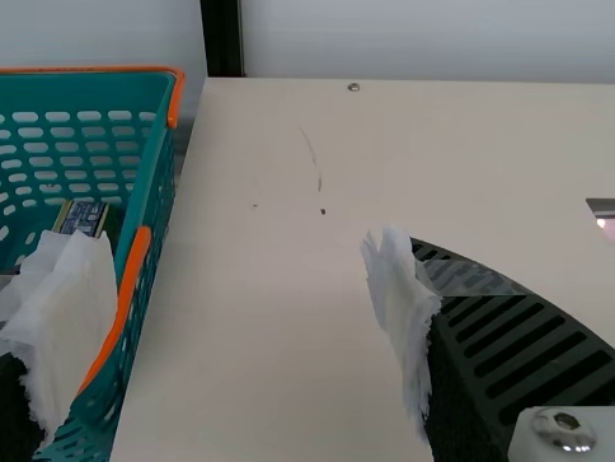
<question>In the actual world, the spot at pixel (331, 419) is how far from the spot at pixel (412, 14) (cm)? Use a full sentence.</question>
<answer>Between the spot at pixel (331, 419) and the spot at pixel (412, 14), the distance is 47.6 cm.</answer>
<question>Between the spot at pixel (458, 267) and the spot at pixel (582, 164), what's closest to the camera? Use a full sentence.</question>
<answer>Comparing how far the spot at pixel (458, 267) and the spot at pixel (582, 164) are from the camera, the nearer is the spot at pixel (458, 267).</answer>
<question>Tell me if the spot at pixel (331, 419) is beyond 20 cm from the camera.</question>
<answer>Yep.</answer>
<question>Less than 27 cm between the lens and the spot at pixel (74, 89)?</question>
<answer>Nope.</answer>
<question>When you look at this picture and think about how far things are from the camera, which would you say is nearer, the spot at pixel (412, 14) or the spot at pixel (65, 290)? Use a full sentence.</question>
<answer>Between the spot at pixel (412, 14) and the spot at pixel (65, 290), the lens is nearest to the spot at pixel (65, 290).</answer>
